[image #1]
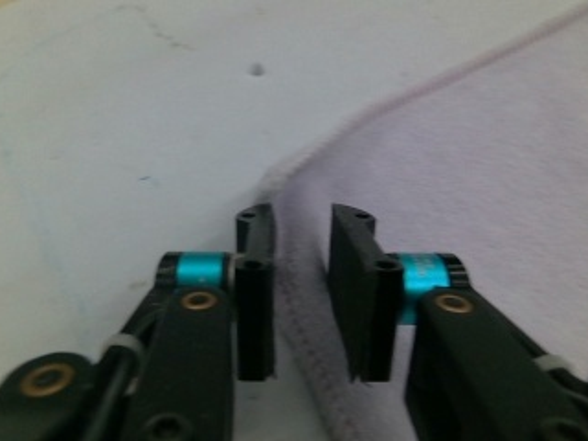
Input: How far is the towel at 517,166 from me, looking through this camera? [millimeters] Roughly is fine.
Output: The camera is 134 mm from the towel at 517,166.
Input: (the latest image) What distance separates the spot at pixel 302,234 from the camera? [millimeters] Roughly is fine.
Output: Its depth is about 103 mm.
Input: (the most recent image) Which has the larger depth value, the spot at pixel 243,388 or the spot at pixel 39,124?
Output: That's the spot at pixel 39,124.
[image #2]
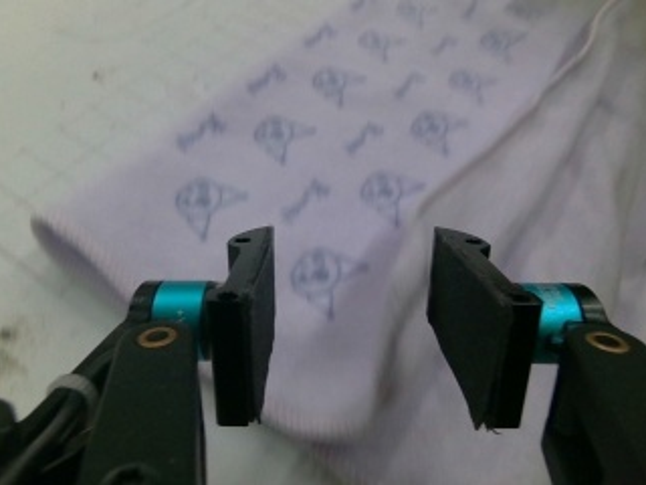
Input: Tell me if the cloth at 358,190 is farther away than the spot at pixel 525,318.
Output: yes
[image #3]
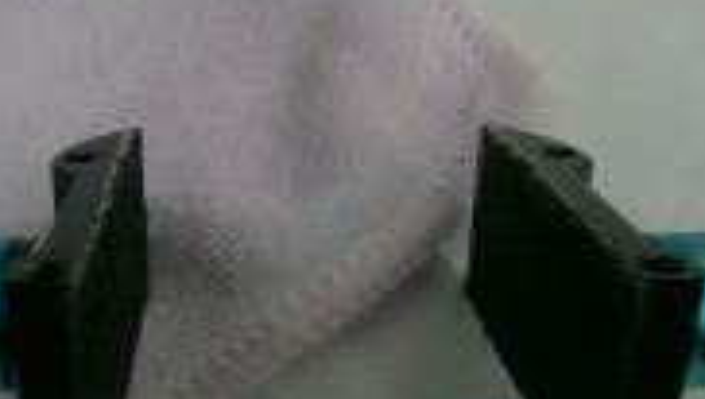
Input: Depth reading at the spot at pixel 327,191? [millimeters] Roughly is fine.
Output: Maybe 115 mm.
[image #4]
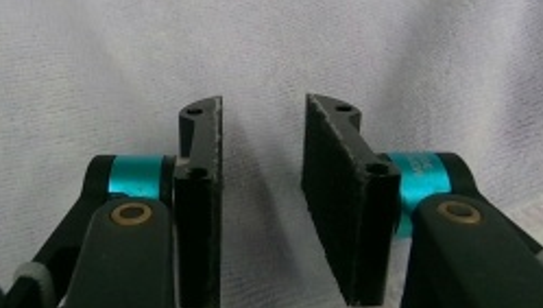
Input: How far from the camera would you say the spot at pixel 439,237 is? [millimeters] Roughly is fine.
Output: Close to 68 mm.
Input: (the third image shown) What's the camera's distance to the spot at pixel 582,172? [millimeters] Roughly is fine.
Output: Maybe 87 mm.
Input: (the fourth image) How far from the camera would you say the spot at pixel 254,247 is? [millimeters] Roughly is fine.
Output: Approximately 127 mm.
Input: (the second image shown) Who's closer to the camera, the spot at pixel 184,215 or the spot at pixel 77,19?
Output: Closer: the spot at pixel 184,215
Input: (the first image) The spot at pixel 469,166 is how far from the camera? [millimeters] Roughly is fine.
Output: Roughly 133 mm from the viewpoint.
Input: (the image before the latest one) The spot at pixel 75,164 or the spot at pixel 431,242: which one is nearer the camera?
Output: The spot at pixel 75,164 is in front.
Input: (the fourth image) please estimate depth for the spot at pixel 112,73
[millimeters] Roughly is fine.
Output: It's 141 mm away.
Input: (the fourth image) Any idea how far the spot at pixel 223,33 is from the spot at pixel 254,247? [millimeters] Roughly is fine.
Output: About 67 mm, straight-line.
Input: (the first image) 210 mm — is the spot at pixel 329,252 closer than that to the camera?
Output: yes
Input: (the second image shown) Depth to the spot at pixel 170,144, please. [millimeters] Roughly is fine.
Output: Close to 201 mm.
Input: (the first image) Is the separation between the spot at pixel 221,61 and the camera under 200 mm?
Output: yes
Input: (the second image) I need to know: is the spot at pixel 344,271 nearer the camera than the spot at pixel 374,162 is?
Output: yes
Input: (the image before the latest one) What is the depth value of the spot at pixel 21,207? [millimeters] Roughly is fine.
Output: I'd estimate 102 mm.
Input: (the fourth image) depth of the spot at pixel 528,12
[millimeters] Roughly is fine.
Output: I'd say 151 mm.
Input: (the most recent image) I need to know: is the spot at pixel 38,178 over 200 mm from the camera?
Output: no
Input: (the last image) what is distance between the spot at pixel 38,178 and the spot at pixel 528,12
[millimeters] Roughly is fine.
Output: Approximately 150 mm.
